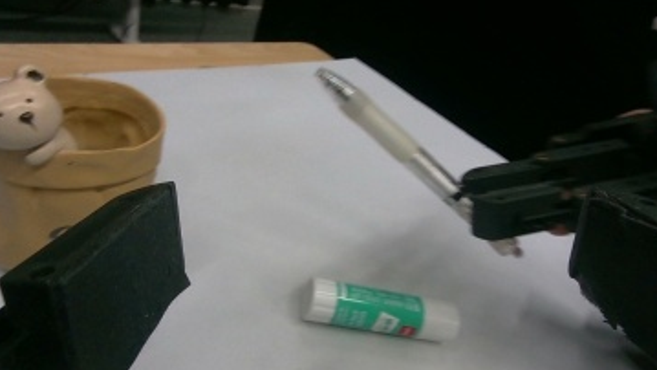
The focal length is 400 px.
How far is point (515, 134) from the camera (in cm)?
109.9
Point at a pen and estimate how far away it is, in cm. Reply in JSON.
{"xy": [390, 138], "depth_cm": 16.6}
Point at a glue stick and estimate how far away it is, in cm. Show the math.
Location: (381, 310)
Edge pixels: (304, 298), (459, 325)
Size in the image = √((459 − 304)² + (325 − 298)²) = 157 px
Real size ≈ 9.8 cm
Depth = focal length × real size / size in the image = 400 × 9.8 / 157 = 25.0 cm
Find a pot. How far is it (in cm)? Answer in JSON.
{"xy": [68, 173], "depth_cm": 16.9}
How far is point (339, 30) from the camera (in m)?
1.39
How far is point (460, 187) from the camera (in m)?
0.19
